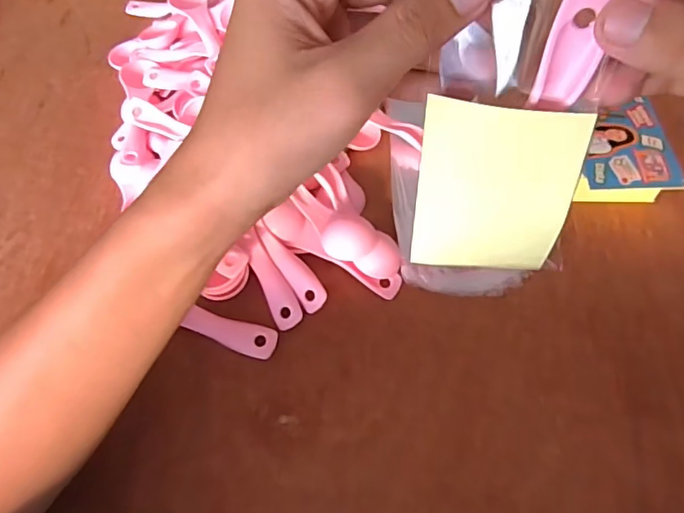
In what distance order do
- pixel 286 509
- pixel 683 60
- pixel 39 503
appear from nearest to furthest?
pixel 683 60, pixel 39 503, pixel 286 509

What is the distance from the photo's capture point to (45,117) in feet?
1.465

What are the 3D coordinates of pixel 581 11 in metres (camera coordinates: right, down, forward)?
(0.079, -0.082, 0.168)

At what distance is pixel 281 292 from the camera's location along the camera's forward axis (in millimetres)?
352

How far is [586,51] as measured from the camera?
175 millimetres

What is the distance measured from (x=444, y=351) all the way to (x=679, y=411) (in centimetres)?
13.2

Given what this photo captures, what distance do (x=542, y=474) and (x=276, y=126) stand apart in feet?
0.825

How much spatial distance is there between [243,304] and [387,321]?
0.094 meters

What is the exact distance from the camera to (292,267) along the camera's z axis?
0.354m

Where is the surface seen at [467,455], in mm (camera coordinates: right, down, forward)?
(68, 107, 314)

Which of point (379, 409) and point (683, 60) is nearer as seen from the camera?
point (683, 60)

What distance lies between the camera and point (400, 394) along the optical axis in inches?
12.92

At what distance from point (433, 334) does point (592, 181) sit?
14.8cm

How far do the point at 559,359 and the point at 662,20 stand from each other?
0.227m

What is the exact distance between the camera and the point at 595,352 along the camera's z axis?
1.113 ft

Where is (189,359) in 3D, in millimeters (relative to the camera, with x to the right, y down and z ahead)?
(-95, 61, 328)

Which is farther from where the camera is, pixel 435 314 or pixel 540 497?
pixel 435 314

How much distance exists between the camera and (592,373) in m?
0.333

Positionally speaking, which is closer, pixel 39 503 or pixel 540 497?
pixel 39 503

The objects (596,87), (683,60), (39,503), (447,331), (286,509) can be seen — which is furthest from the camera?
(447,331)

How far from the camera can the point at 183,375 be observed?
0.324m

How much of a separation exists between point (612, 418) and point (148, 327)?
0.263 meters

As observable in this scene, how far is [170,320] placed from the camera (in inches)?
8.84
